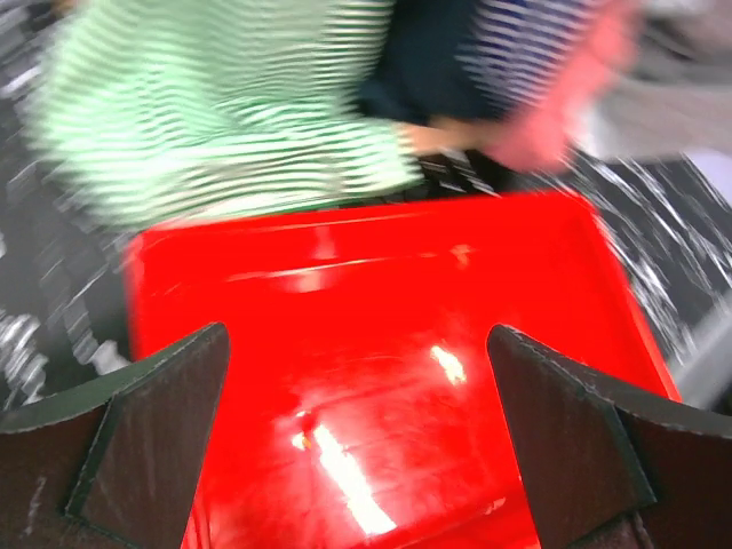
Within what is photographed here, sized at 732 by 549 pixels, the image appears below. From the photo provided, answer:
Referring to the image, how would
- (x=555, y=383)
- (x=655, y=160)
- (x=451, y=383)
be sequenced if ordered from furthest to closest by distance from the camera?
1. (x=655, y=160)
2. (x=451, y=383)
3. (x=555, y=383)

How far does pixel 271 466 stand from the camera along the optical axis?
1.159ft

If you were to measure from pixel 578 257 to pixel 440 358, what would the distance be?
0.18 meters

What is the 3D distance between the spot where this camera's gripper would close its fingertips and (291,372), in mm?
253

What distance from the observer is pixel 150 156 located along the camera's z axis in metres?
0.37

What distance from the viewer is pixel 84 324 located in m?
0.36

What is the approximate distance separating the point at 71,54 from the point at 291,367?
297 millimetres

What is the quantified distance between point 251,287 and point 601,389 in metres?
0.35

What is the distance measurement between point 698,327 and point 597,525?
0.60m

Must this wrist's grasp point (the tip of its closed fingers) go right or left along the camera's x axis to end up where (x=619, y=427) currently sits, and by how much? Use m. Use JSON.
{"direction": "right", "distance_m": 0.045}

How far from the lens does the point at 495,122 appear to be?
42.0cm

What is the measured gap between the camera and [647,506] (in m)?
0.07

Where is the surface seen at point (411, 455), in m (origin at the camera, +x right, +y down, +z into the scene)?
(0.038, 0.154, 0.387)

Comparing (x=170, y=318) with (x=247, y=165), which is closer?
(x=170, y=318)

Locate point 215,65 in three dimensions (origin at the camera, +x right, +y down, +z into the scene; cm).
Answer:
(-13.1, -18.4, 38.2)

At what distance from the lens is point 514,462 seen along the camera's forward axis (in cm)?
41.1

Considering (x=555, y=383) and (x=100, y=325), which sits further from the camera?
(x=100, y=325)

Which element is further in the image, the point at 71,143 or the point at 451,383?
the point at 451,383

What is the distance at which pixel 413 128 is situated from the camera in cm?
46.9

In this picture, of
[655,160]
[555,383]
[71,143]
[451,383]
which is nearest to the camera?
[555,383]

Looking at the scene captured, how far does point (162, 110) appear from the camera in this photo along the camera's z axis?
395 mm

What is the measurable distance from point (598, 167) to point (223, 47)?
0.51 meters

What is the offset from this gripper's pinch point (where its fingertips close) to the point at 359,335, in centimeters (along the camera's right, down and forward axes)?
(-0.6, 3.4, 26.8)

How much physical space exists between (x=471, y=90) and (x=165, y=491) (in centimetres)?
39.4

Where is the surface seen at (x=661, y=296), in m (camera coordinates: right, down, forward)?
(0.370, 0.023, 0.555)

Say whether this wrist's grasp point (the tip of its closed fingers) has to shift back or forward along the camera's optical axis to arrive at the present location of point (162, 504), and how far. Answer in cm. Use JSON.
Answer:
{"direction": "back", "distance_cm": 4.9}

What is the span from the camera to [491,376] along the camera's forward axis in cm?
43.9
